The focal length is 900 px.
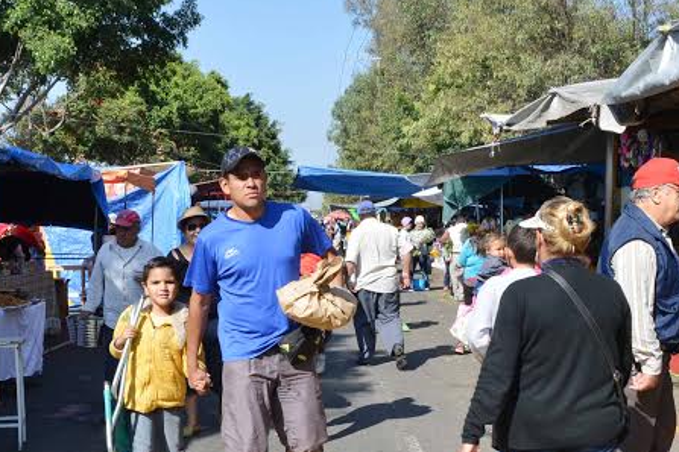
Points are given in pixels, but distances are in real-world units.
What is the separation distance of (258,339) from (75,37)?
57.4 ft

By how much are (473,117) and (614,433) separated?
21399mm

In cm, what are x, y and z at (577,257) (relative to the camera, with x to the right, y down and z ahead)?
(100, 14, 392)

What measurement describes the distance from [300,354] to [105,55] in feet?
61.5

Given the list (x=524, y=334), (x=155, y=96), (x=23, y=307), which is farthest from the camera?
(x=155, y=96)

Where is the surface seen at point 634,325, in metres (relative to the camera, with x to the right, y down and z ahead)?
(1.42, 0.49, 4.52)

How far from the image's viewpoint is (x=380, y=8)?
141 ft

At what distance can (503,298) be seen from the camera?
12.3 feet

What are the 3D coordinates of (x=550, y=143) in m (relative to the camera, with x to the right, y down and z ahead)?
(3.31, -1.29, 14.85)

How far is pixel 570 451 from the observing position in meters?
3.67

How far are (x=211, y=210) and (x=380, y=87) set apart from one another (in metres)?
16.1

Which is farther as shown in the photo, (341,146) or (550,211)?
(341,146)

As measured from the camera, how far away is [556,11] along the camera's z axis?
22.3 meters

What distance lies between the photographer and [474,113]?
80.5 feet

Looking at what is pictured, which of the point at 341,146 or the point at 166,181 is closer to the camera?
the point at 166,181

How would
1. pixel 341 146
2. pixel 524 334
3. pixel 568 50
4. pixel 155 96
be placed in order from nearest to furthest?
pixel 524 334 → pixel 568 50 → pixel 155 96 → pixel 341 146

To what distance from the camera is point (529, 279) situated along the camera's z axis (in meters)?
3.73

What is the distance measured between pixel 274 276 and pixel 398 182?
796 inches

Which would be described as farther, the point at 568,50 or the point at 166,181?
the point at 568,50

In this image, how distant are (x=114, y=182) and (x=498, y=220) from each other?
439 inches

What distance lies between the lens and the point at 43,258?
15.6 meters

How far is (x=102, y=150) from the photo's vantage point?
41482mm

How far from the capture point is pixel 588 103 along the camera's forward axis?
34.3 feet
